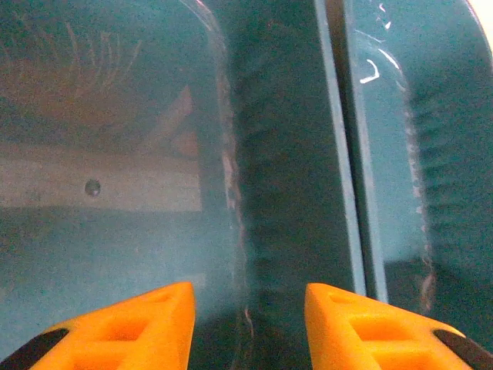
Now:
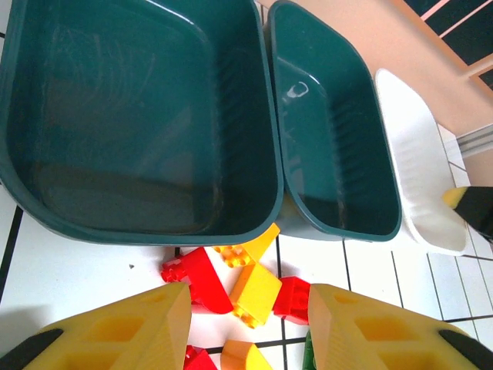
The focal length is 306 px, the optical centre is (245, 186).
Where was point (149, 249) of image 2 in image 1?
out of view
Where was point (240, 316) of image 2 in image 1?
out of view
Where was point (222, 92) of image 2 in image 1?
[244, 124]
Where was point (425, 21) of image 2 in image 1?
out of view
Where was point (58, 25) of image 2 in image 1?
out of view
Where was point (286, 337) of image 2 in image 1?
out of view
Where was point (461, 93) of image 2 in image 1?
out of view
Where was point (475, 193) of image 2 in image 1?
out of view
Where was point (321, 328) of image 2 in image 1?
on the gripper
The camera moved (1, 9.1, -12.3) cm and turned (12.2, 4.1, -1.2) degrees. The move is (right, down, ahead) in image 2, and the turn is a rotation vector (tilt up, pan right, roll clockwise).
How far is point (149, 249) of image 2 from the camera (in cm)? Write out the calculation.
Same point in image 1: out of view, so can't triangulate
Depth by eye ~ 21.3 cm
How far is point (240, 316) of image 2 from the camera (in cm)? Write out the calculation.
Same point in image 1: out of view, so can't triangulate
Depth by eye ~ 23.2 cm
